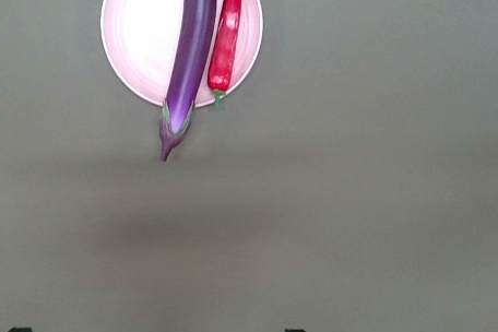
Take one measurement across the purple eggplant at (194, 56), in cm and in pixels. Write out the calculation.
Real size ≈ 3.8 cm
Endpoints: (175, 53), (207, 59)
Apparent size = √((207 - 175)² + (59 - 53)²) = 33 px
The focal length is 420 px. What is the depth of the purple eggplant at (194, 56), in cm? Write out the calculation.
Distance = focal length · real size / apparent size = 420 · 3.8 / 33 = 48.4 cm
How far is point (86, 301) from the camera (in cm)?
64.3
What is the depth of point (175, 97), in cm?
51.3
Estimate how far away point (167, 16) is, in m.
0.530
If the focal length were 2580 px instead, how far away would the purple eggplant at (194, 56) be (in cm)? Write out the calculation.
Distance = focal length · real size / apparent size = 2580 · 3.8 / 33 = 297.1 cm
